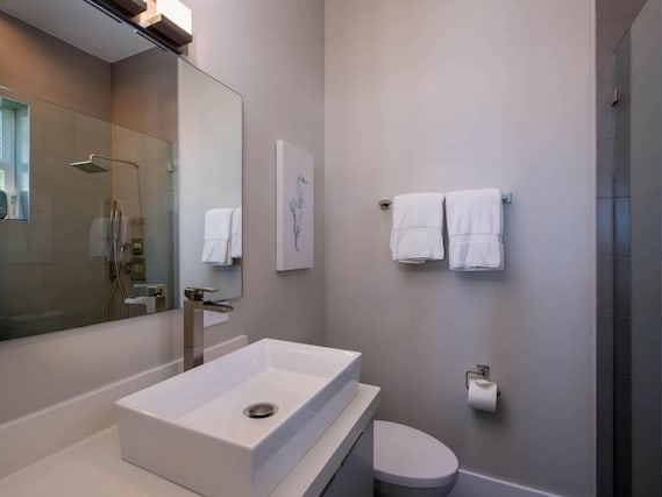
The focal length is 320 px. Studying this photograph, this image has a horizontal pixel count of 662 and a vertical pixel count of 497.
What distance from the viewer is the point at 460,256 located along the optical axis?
5.28 ft

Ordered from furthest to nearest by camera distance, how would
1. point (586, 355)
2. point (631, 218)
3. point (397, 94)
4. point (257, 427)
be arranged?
point (397, 94) > point (586, 355) > point (631, 218) > point (257, 427)

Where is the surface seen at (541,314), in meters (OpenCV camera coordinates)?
(1.04, 0.33, 1.59)

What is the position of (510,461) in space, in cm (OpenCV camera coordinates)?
(92, 110, 165)

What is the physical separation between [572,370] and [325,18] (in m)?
2.46

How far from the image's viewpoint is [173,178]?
106cm

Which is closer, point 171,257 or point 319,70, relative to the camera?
point 171,257

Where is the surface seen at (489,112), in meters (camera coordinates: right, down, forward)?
(0.83, -0.71, 1.68)

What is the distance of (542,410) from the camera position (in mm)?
1590

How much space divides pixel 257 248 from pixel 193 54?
2.58 feet

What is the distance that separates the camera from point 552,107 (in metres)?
1.57

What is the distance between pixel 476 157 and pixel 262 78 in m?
1.16

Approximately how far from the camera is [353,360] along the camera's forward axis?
1.00m

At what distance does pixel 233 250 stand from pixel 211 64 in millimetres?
718

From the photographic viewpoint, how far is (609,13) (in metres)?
1.42

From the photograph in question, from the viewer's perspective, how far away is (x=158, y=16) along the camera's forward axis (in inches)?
37.1

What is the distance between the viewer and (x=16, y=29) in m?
0.71

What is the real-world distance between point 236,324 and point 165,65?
97 cm

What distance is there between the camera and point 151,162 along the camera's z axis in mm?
996

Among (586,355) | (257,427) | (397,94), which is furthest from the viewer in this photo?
(397,94)

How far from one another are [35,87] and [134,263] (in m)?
0.48

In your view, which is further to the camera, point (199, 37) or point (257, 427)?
point (199, 37)
